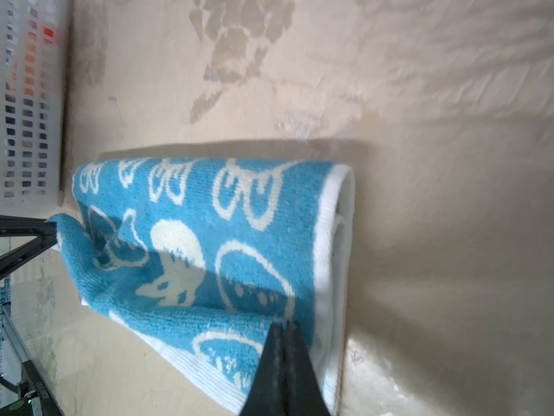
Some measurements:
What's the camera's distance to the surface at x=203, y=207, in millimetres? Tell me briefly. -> The estimated depth of the surface at x=203, y=207 from the camera is 125 mm.
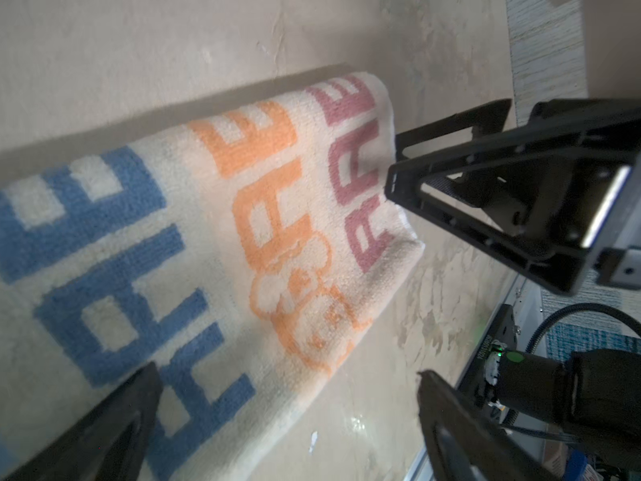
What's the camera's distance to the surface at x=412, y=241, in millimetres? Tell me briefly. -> The estimated depth of the surface at x=412, y=241 from the camera is 186 mm.
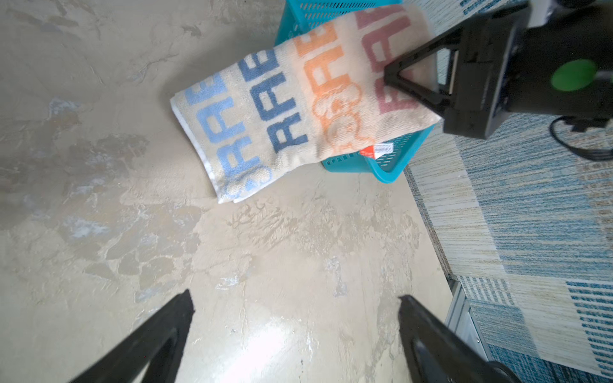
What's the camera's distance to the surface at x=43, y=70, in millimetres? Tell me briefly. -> The estimated depth of the surface at x=43, y=70 from the camera is 184 mm.
